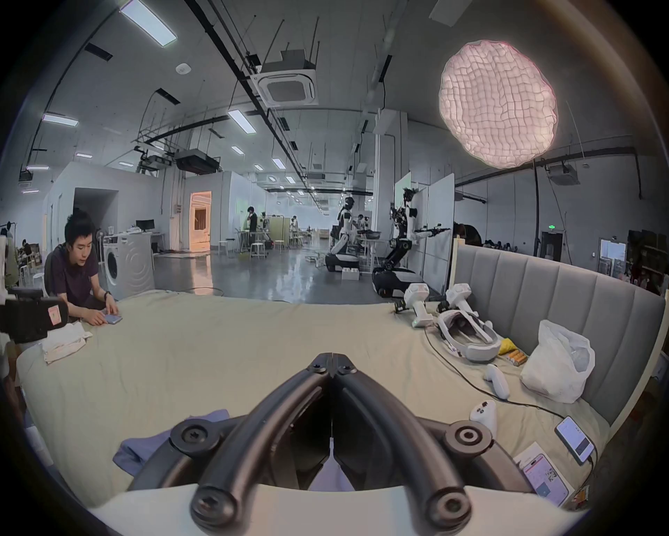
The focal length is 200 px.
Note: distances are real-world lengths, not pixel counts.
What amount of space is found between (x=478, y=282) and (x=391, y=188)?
558.3 cm

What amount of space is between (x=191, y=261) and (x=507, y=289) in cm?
603.9

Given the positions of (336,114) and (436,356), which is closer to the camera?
(436,356)

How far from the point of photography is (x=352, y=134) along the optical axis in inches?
243.44

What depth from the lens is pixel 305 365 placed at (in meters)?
0.522

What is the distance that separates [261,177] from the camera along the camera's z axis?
272.74 inches

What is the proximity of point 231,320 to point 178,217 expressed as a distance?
7.737 metres

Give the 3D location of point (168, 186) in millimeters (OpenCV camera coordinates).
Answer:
(-6120, -3018, 5145)

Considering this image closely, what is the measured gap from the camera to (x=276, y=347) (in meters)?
0.604

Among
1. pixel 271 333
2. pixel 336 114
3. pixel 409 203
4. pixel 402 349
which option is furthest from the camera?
pixel 336 114

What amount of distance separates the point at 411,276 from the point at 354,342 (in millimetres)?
2157

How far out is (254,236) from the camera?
618.2 centimetres

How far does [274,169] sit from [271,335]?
7749mm

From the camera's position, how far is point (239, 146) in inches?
234.16

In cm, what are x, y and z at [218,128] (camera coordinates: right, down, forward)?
(-406.2, -489.9, 501.7)

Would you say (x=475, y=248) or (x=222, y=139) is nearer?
(x=475, y=248)

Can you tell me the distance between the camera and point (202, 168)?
5.412 meters

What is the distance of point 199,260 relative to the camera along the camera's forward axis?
4724 millimetres

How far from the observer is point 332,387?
86 millimetres

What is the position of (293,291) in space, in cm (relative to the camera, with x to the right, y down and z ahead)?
(-60.1, 33.6, 283.2)

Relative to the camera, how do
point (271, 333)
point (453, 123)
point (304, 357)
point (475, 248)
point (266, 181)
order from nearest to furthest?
point (304, 357) < point (271, 333) < point (475, 248) < point (453, 123) < point (266, 181)

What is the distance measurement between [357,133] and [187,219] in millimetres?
6981

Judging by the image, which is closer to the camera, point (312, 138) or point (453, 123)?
point (453, 123)
